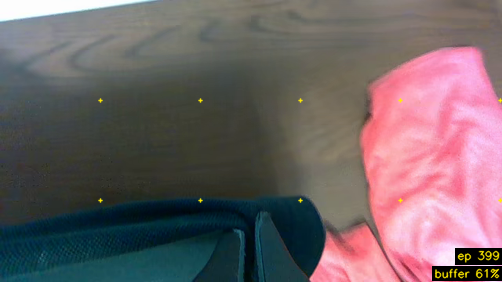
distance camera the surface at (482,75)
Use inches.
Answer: Looks like 17.5 inches.
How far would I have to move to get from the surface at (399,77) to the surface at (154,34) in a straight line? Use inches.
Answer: Close to 17.5 inches.
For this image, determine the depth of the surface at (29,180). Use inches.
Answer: That's 16.7 inches.
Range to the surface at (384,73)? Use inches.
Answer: It's roughly 17.7 inches from the lens.
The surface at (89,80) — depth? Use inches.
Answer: About 17.8 inches.
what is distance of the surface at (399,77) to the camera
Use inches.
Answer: 17.4 inches.
